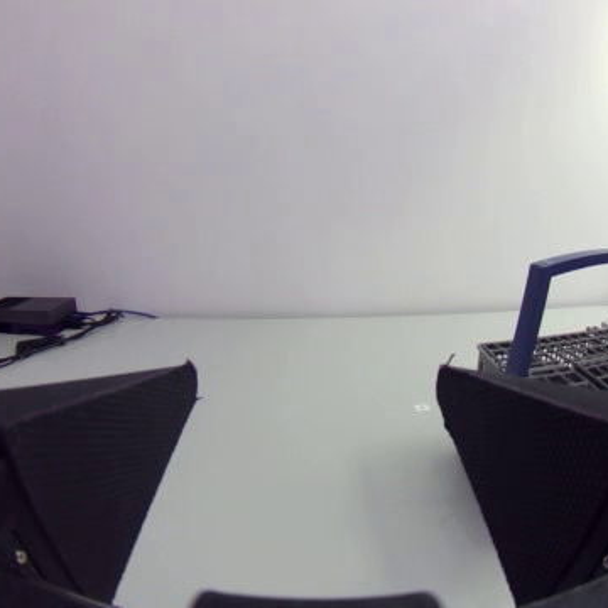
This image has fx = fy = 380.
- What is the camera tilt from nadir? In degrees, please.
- Roughly 74 degrees.
